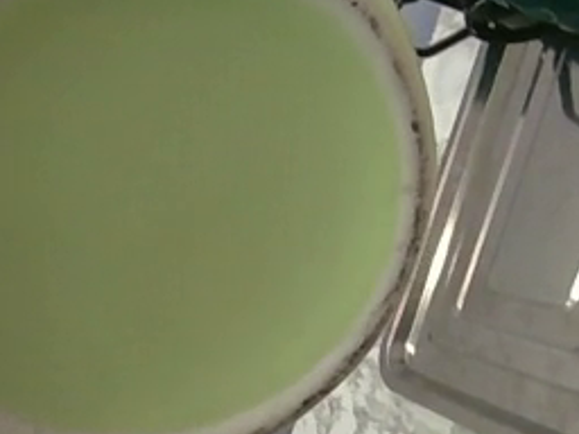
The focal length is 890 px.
Operator: Who's farther from the camera here, point 476,263 or point 75,159?
A: point 75,159
B: point 476,263
Robot: B
Operator: Estimate the distance from the camera to point 392,367.
A: 207 mm
B: 669 mm
C: 372 mm
D: 115 mm
Robot: B
Operator: Guess how far point 290,37 is from the lens.
A: 91 mm
B: 46 mm
Robot: A
